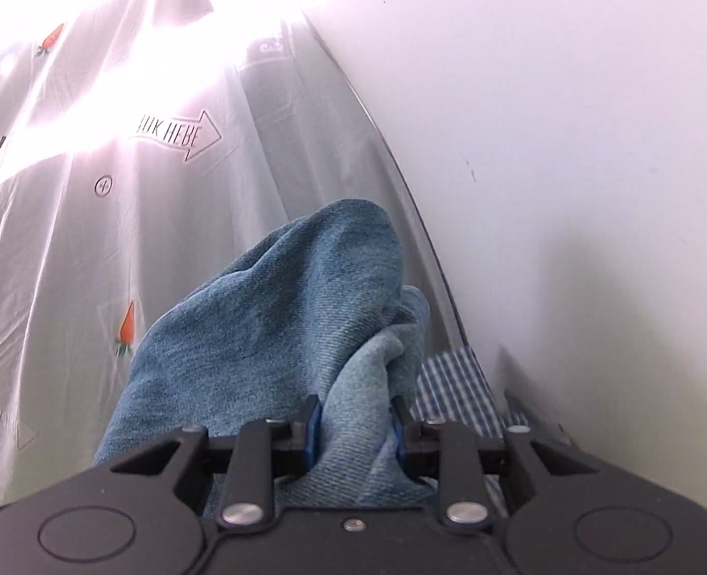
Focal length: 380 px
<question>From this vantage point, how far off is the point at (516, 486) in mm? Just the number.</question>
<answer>68</answer>
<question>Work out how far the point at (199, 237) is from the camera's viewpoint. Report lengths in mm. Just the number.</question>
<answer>425</answer>
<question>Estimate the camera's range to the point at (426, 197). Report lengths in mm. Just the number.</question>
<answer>421</answer>
